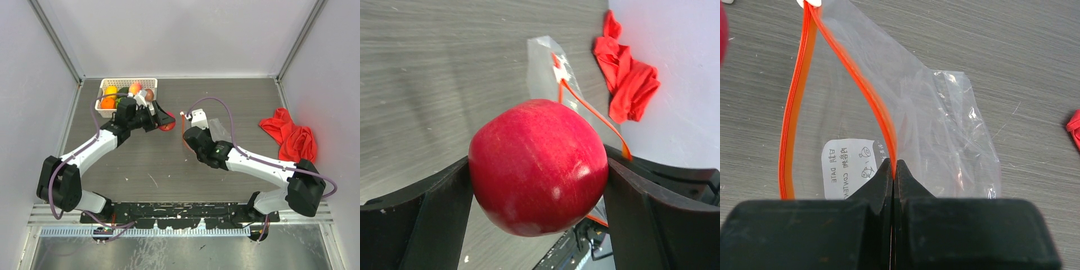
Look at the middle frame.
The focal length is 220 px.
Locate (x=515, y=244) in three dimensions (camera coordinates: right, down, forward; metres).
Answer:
(-0.043, 0.186, 0.376)

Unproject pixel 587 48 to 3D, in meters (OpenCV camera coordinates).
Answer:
(0.116, -0.215, 0.543)

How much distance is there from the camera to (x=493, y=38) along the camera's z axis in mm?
330

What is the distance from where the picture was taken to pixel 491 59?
32.8cm

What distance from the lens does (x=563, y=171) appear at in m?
0.099

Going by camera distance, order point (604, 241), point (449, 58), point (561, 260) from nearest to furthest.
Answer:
1. point (449, 58)
2. point (561, 260)
3. point (604, 241)

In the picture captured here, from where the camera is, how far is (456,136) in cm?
29.0

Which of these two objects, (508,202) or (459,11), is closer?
(508,202)

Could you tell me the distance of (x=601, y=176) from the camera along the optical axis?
0.369ft

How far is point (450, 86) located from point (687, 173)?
0.938 feet

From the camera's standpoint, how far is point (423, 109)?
258mm

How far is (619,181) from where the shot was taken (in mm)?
109

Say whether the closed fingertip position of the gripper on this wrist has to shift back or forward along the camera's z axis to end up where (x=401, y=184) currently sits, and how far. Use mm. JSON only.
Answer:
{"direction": "forward", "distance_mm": 92}

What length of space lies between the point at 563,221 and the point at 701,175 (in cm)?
17.3

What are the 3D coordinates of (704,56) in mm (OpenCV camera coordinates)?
(434, -212, 575)

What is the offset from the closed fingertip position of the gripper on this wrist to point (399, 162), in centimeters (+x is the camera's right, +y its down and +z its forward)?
(-15.2, 1.2, 9.0)

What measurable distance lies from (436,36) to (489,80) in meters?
0.088

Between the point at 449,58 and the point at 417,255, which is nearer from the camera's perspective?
the point at 417,255

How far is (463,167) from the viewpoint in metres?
0.121

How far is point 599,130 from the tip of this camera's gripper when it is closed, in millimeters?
486

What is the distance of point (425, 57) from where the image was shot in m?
0.257

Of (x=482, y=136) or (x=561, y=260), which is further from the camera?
(x=561, y=260)

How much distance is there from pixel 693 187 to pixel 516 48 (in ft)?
1.021

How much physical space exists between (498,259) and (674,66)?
26.02 inches

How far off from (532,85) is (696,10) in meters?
0.500

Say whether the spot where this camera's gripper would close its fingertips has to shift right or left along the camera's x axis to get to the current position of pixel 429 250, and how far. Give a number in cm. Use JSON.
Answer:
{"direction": "left", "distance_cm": 4.1}

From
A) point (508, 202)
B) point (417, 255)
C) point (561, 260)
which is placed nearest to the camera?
point (417, 255)
